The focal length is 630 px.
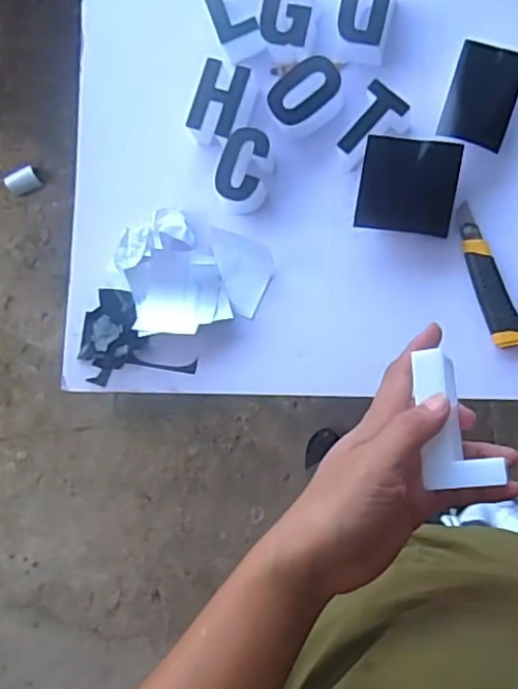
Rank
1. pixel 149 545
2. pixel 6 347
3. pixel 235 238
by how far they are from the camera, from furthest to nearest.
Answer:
pixel 6 347, pixel 149 545, pixel 235 238

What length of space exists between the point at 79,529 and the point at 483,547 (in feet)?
4.036

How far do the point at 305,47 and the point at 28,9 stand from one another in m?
1.308

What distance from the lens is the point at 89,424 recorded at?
1.569m

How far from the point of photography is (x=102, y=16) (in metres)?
0.842

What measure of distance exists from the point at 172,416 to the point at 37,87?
0.936 meters

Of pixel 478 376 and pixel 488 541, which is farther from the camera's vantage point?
pixel 478 376

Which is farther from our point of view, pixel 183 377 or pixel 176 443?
pixel 176 443

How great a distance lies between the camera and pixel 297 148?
75.2cm

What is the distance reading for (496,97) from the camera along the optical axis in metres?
0.687

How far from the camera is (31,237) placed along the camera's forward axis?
1.696 metres

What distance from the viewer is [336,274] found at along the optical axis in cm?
73.4

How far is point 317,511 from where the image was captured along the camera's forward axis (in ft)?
1.096

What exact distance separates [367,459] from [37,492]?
56.30 inches

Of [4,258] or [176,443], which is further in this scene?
[4,258]

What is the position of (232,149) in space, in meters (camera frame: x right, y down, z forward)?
(-0.028, -0.217, 0.743)

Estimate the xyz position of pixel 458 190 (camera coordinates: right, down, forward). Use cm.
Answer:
(22.2, -16.9, 70.2)

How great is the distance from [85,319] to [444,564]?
50.6 cm

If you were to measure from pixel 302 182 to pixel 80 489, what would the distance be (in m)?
1.077

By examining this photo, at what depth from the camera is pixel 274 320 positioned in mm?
737

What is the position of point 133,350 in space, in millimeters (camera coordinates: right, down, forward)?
(-145, 9, 757)

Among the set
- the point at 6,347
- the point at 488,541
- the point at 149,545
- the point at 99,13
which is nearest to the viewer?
the point at 488,541

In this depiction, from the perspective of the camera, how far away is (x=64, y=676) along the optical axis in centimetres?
145.6
